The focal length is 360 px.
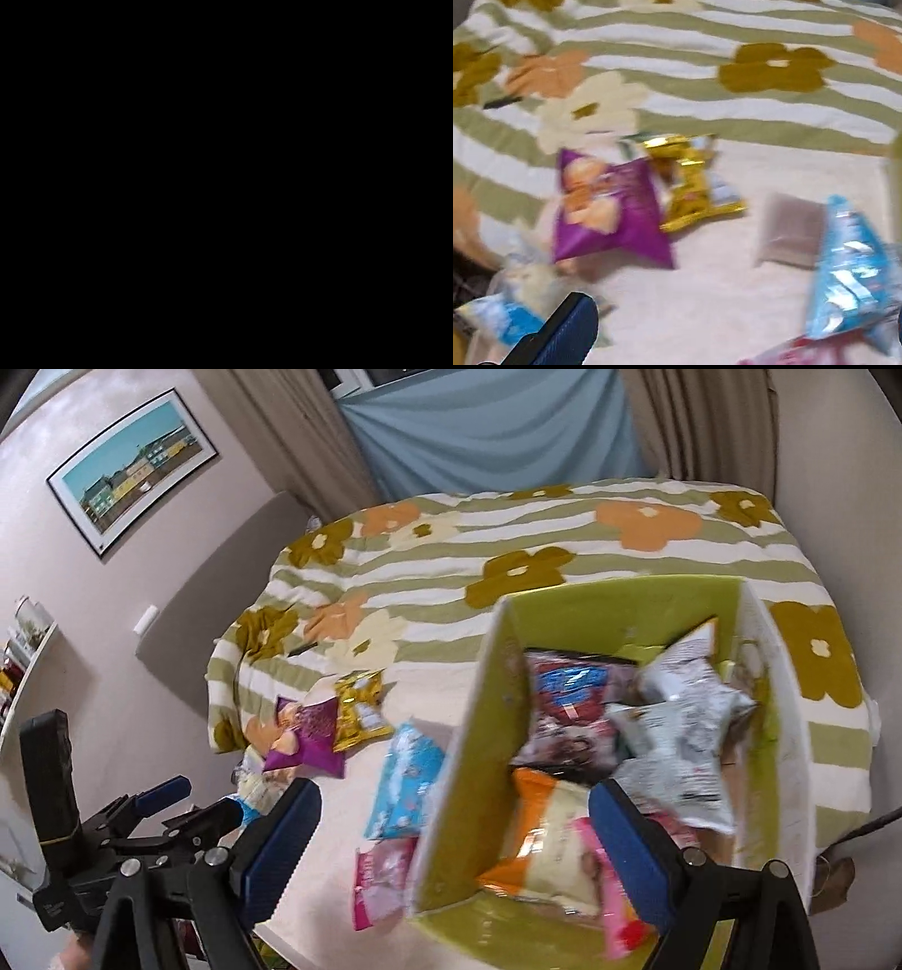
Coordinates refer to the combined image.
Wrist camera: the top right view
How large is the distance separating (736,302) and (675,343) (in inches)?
2.72

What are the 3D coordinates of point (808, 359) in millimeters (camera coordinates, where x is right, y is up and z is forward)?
(97, -139, 240)

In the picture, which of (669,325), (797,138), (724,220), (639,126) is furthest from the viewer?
(639,126)

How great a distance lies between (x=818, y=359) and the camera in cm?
23.9

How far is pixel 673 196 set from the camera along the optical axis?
0.35 m

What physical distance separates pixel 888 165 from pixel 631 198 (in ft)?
0.97

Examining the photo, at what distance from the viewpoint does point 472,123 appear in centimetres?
78.3

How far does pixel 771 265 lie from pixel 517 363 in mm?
298

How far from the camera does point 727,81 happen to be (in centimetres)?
79.9

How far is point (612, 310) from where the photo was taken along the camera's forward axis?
1.070 ft

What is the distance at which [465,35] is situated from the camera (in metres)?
0.88

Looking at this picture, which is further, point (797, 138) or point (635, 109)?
point (635, 109)

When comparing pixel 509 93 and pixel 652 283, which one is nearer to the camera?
pixel 652 283

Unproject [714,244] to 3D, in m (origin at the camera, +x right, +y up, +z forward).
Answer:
(0.036, -0.062, 0.358)

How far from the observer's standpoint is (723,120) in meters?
0.72

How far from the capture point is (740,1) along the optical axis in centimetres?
101.4

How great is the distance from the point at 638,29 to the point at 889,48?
0.70m
